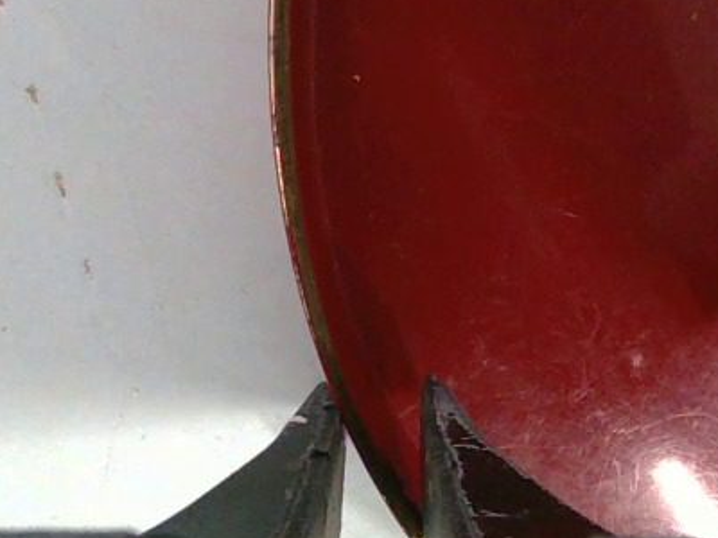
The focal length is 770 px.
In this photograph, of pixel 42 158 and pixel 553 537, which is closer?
pixel 553 537

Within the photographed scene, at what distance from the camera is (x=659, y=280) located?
0.534 ft

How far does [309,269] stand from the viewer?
136mm

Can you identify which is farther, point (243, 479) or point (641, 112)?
point (641, 112)

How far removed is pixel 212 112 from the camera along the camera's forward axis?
0.444 feet

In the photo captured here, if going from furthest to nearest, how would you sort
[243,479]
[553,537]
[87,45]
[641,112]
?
[641,112]
[87,45]
[243,479]
[553,537]

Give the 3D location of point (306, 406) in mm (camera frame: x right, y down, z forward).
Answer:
(-9, 23, 128)

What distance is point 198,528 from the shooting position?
79mm

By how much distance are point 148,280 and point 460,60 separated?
2.70 inches

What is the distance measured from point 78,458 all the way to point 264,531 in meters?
0.08

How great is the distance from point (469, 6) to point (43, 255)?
86mm

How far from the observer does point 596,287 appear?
159mm

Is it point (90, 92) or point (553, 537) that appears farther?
point (90, 92)

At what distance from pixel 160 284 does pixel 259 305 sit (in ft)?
0.06

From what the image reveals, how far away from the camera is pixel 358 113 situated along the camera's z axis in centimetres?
13.8

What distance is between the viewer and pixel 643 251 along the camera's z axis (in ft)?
0.53

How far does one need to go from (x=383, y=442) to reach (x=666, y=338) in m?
0.07

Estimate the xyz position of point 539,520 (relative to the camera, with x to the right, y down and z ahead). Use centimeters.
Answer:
(1.9, 2.7, 8.0)

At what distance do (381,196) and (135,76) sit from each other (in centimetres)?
4.7

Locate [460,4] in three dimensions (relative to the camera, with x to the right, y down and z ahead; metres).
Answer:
(0.018, -0.047, 0.139)

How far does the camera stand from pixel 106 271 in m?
0.14

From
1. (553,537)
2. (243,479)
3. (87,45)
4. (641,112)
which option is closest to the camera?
(553,537)

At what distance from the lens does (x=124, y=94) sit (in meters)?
0.13
